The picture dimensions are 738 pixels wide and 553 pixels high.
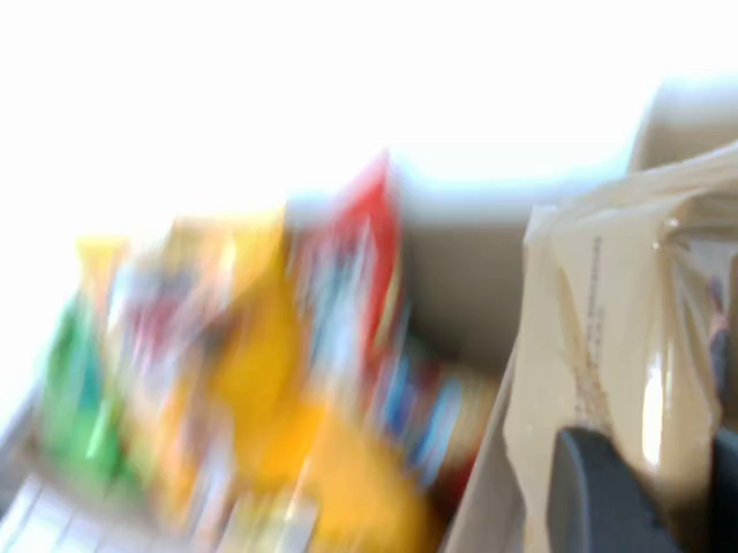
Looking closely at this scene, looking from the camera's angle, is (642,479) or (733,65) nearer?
(642,479)

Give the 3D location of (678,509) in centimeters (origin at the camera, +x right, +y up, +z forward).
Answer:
(4.5, -3.2, 10.2)

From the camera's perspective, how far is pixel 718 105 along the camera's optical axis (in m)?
0.340

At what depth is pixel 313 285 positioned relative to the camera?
43.3 cm

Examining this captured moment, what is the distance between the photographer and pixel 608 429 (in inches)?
4.58

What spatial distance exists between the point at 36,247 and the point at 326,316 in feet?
1.541

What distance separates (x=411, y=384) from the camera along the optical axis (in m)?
0.397

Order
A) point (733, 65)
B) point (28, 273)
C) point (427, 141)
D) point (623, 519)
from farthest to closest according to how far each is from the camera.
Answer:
point (28, 273)
point (427, 141)
point (733, 65)
point (623, 519)

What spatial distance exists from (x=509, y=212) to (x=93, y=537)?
43.7 centimetres

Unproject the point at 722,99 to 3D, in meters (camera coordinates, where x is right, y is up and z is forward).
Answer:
(0.173, 0.094, 0.343)

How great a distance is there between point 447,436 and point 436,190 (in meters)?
0.174

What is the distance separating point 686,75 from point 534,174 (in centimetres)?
10.2

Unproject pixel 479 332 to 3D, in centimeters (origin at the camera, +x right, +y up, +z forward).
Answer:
(7.7, -2.8, 47.9)

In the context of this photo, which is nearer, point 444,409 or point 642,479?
point 642,479

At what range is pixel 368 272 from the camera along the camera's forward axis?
1.401ft

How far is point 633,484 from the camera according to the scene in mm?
95

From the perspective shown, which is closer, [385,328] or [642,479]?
[642,479]

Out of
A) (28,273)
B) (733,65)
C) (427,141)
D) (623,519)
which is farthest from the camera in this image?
(28,273)

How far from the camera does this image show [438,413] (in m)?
0.381

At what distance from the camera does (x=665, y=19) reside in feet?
1.134

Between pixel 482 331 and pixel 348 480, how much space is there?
0.161 m

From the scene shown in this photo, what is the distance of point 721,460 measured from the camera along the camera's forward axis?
0.343 feet

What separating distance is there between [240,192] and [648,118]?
32.4 centimetres
